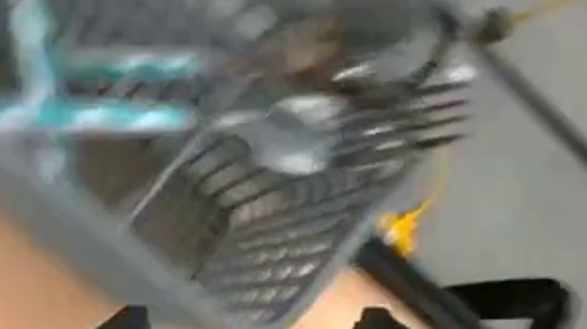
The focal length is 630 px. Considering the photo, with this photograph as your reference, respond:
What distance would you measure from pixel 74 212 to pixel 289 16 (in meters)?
0.09

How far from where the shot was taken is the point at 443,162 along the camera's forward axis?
1.58m

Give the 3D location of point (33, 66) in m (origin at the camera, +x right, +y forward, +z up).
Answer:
(-0.099, 0.230, 0.038)

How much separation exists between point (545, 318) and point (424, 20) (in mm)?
297

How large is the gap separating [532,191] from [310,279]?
1.60m

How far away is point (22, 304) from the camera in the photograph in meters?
0.29

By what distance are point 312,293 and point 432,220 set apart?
53.03 inches

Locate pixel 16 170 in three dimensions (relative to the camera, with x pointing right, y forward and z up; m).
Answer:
(-0.086, 0.183, -0.001)

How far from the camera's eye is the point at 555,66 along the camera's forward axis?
6.110 feet

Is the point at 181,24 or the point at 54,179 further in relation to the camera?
the point at 181,24

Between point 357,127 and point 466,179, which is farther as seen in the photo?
point 466,179

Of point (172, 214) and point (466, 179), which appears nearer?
point (172, 214)

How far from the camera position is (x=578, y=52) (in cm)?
192.5

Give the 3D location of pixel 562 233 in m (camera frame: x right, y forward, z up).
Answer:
(0.682, 1.720, -0.184)

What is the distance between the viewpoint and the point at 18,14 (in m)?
0.23

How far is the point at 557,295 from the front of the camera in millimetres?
425

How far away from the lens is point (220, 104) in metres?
0.23

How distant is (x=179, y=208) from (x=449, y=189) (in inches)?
51.57

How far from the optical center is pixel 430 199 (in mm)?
1537

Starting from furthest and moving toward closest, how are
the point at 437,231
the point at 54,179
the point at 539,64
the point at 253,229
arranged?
the point at 539,64 > the point at 437,231 > the point at 253,229 > the point at 54,179

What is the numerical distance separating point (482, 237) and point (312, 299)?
1445mm

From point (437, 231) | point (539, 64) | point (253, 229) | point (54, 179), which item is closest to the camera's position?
point (54, 179)

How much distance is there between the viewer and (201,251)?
0.33 meters
